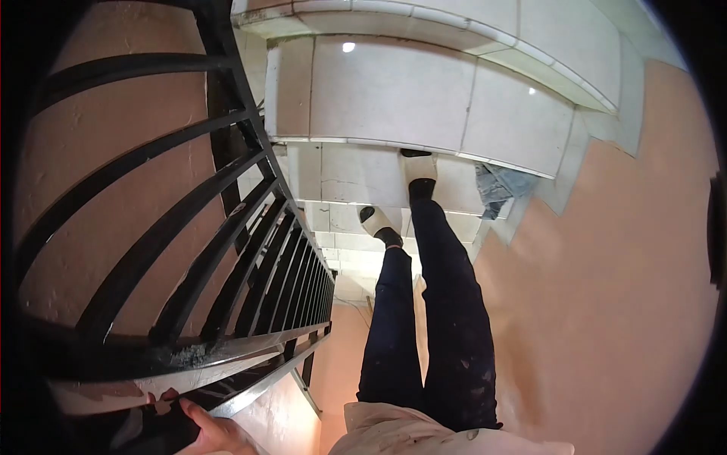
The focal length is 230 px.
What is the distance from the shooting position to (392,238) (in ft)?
3.728

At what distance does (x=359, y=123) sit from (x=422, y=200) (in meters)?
0.288

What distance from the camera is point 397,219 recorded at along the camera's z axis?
1136 millimetres

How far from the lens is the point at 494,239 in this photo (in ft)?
3.251

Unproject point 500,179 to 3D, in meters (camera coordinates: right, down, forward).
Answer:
(0.479, -0.187, 0.740)

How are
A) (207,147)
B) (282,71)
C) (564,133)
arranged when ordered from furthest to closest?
(564,133) → (282,71) → (207,147)

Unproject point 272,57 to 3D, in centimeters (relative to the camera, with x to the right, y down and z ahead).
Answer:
(-23.9, -42.9, 42.0)

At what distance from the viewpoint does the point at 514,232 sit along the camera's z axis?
32.85 inches

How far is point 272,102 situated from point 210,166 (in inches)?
10.67

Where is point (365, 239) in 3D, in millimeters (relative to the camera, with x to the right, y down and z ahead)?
(-25, 50, 1414)

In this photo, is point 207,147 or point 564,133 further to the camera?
point 564,133

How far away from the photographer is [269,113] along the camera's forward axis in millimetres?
510

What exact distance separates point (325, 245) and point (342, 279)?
132.7cm

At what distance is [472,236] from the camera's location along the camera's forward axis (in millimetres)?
1191

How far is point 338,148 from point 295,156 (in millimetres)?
157

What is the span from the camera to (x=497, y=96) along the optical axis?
1.535 feet

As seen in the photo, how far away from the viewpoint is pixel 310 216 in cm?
112.1

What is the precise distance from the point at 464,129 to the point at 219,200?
595 millimetres

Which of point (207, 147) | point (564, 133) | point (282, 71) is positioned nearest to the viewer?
point (207, 147)

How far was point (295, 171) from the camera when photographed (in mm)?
797

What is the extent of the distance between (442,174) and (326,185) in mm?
423
